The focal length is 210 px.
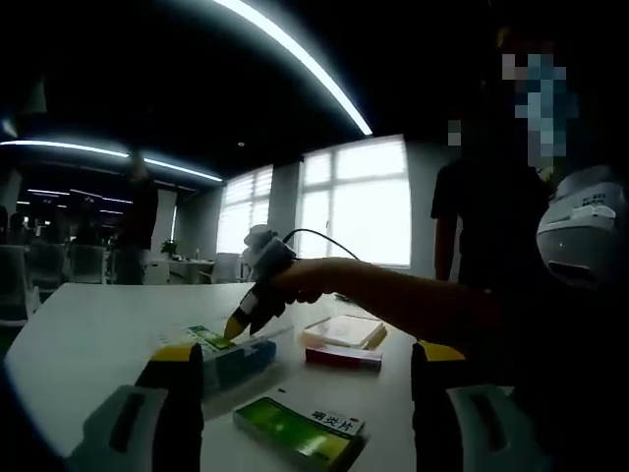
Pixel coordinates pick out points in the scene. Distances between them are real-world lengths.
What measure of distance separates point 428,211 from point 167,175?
5720 millimetres

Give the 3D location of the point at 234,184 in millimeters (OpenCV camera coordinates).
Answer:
(-1860, -1548, 4586)

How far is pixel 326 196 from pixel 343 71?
6.101ft

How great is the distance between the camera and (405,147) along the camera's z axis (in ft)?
7.835

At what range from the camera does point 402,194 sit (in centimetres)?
241.8

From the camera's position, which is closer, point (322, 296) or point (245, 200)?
point (322, 296)

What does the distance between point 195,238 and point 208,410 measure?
19.929 feet

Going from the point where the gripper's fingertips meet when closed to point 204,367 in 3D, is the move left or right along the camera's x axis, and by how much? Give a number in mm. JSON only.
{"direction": "left", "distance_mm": 134}

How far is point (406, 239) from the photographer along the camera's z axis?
237.1cm

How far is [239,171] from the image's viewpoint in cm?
448.8

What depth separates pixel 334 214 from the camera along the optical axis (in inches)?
118.31

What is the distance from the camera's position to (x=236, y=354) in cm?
25.9

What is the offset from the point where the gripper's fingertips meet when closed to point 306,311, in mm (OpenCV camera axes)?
(-20, 179, 629)

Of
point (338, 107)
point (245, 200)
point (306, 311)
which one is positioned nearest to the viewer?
point (306, 311)

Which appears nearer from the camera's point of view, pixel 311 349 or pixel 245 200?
pixel 311 349

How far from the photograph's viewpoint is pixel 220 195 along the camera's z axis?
477.8 cm

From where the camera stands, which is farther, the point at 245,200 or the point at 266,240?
the point at 245,200

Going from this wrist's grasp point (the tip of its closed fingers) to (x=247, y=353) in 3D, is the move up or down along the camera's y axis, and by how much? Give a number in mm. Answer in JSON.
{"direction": "down", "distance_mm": 107}

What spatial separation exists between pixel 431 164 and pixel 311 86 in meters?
1.806

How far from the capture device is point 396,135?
2466mm

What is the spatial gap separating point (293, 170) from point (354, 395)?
369.4 centimetres

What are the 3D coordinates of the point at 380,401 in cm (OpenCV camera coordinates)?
(9.6, 21.3, 22.3)

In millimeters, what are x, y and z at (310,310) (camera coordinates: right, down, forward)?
(-8, 231, 769)

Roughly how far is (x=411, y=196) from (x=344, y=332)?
7.707ft

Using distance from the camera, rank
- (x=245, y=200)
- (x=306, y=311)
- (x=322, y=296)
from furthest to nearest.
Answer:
1. (x=245, y=200)
2. (x=322, y=296)
3. (x=306, y=311)

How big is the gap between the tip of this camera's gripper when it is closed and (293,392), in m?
0.154

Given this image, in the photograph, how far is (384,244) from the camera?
2.538 m
